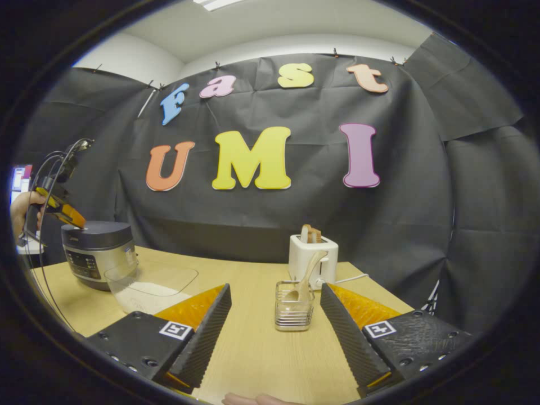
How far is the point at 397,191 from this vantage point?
24.09 inches

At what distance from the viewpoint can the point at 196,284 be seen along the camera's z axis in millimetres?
480

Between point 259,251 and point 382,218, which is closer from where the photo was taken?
point 382,218

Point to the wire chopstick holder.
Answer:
[293,306]

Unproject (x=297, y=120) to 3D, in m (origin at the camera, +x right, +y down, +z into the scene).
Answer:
(0.117, -0.403, 0.724)

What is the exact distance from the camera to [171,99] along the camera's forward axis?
974mm

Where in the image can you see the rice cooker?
[97, 253]

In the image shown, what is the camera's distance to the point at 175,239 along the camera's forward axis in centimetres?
82.4

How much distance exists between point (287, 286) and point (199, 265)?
0.445 metres

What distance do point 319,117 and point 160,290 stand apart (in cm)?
90.6

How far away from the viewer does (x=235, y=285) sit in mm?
509

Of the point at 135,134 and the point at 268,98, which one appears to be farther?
the point at 135,134

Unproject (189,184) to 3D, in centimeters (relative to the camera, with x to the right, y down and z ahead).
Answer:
(-38.1, -10.3, 82.0)

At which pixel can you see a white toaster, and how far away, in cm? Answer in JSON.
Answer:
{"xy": [299, 256], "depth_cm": 48.1}

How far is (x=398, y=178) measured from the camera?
608 mm

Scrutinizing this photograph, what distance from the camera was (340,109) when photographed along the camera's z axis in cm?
67.4

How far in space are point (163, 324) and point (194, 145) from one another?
95.1 cm

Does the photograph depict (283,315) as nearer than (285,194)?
Yes

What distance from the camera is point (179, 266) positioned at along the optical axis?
2.048ft

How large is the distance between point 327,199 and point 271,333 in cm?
54.9
